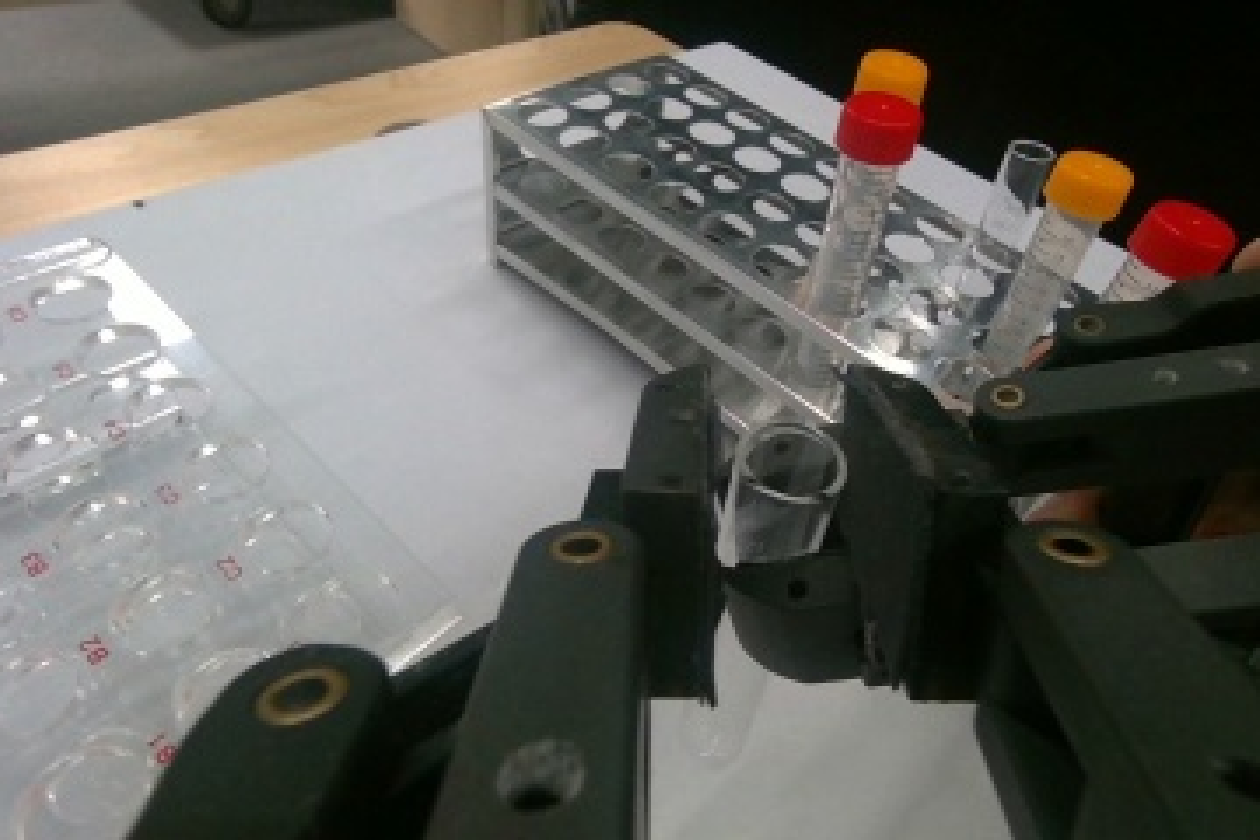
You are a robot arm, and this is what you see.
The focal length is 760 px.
[request] Tell me how wide the red cap near (876,131) is. A rough figure will do. Tell me briefly.
[reply] Roughly 2 centimeters.
[request] the depth at the orange cap near (1090,183)? A rough figure will do. Tell me briefly.
[reply] That's 21 centimeters.
[request] To pick up the orange cap near (1090,183), how wide is it across? A rough figure will do. Tell me briefly.
[reply] 2 centimeters
[request] Estimate the distance between the camera and the red cap near (876,131). A rough figure will do. Tell me briefly.
[reply] It's about 19 centimeters away.
